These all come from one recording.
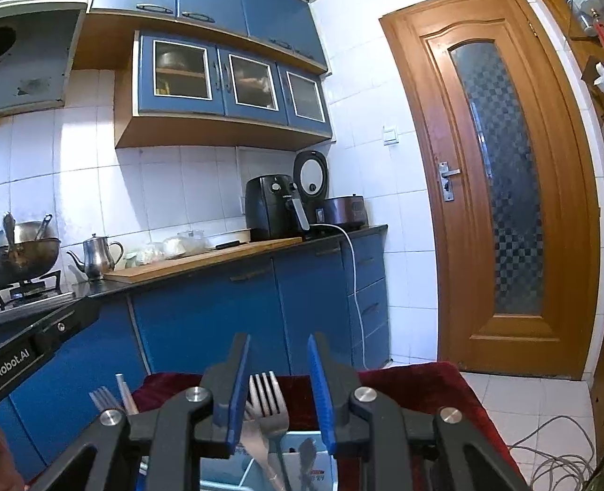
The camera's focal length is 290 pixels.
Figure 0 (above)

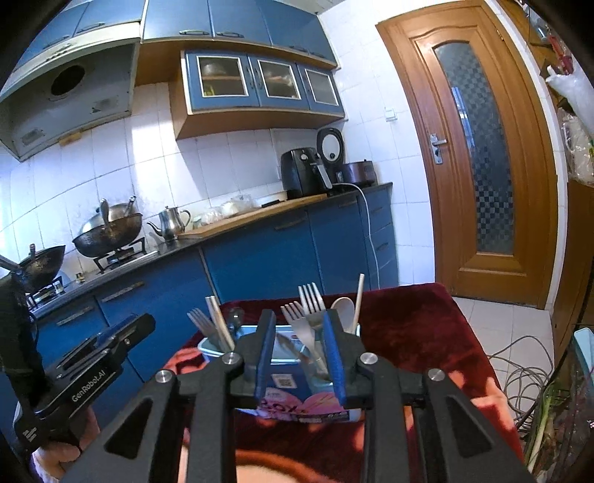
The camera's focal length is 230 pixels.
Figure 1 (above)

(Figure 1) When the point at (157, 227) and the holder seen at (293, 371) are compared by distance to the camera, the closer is the holder seen at (293, 371).
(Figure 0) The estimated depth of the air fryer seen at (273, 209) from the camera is 119.3cm.
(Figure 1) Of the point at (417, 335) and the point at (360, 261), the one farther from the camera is the point at (360, 261).
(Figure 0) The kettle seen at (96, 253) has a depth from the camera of 83.1cm.
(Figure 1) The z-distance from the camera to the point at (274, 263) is 86.3cm.
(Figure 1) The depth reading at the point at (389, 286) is 149.0cm.
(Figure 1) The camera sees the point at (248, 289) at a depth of 79.4cm.
